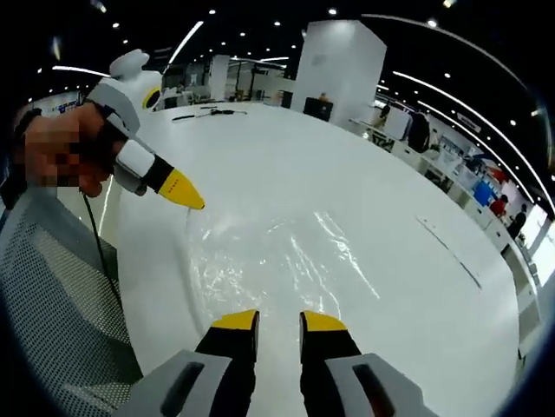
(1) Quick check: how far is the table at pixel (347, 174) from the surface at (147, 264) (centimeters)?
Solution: 48.3
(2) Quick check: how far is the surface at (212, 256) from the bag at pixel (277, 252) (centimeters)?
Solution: 8.2
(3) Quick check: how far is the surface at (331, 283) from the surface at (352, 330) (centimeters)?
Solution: 6.4
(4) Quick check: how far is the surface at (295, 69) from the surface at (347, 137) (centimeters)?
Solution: 187.3
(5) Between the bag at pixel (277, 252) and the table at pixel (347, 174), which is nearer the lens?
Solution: bag
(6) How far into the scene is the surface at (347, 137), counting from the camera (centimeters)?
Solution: 87.2
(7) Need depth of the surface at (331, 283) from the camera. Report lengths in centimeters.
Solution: 20.5
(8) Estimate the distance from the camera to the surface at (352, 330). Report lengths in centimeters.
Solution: 16.1
